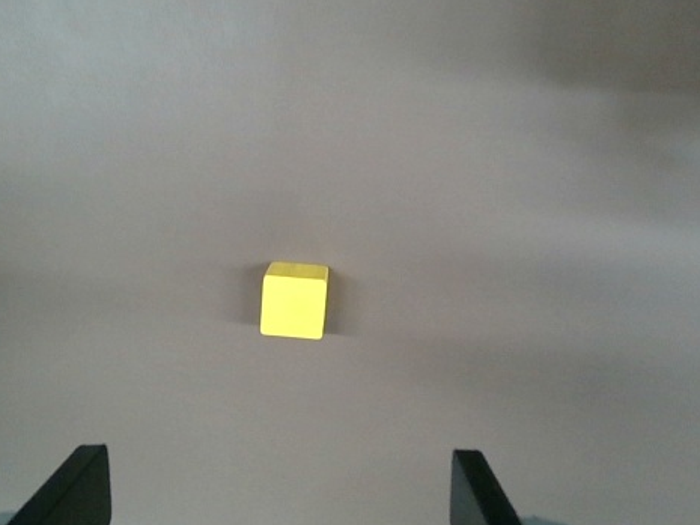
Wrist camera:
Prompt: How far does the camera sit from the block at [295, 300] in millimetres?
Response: 454 millimetres

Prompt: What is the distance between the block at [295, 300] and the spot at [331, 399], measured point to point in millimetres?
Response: 124 millimetres

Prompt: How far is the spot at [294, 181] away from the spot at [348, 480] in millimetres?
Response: 284 millimetres

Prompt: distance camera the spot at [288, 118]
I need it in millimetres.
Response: 473 millimetres

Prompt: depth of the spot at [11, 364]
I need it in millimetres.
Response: 522 millimetres

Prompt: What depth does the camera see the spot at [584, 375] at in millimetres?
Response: 524 millimetres

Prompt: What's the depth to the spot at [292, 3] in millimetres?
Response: 452 millimetres

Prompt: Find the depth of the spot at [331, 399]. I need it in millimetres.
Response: 530 millimetres

